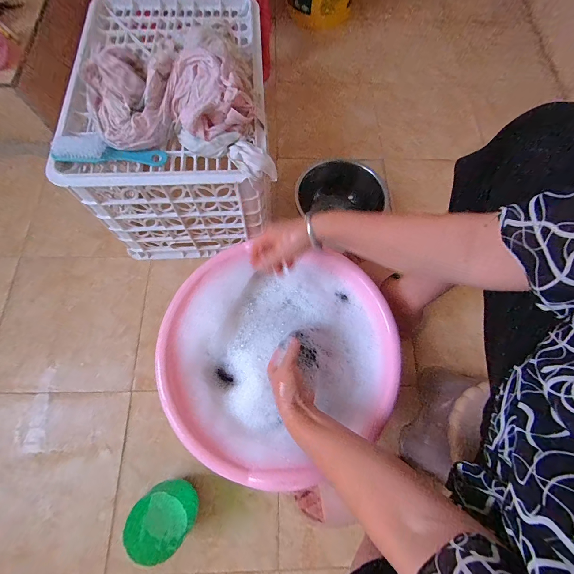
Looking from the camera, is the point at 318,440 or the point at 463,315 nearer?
the point at 318,440

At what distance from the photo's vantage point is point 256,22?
1.874 feet

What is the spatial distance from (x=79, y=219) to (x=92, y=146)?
0.335 m

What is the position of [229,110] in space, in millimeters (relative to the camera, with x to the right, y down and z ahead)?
(-83, -258, 404)

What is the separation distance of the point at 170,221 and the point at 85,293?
288 mm

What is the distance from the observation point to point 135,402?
0.562 m

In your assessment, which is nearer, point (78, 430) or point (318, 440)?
point (318, 440)

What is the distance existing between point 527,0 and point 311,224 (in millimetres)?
1353

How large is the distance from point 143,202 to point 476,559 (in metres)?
0.582

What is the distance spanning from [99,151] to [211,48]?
235mm

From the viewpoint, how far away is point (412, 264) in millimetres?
340

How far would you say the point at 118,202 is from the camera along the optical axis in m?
0.473

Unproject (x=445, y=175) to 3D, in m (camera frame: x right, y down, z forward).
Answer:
(0.441, -0.312, 0.773)

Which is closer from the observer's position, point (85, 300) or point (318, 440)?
point (318, 440)

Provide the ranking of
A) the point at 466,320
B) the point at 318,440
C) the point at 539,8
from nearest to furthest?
the point at 318,440 → the point at 466,320 → the point at 539,8

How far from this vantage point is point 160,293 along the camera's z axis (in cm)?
65.1

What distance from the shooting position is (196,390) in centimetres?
45.2

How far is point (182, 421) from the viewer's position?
417 millimetres

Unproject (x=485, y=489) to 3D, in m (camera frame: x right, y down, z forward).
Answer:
(0.198, 0.202, 0.278)

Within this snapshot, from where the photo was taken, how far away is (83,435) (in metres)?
0.535

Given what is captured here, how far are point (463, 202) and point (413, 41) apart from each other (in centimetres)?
104.4

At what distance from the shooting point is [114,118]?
16.00 inches

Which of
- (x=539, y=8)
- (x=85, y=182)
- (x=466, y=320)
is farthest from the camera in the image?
(x=539, y=8)
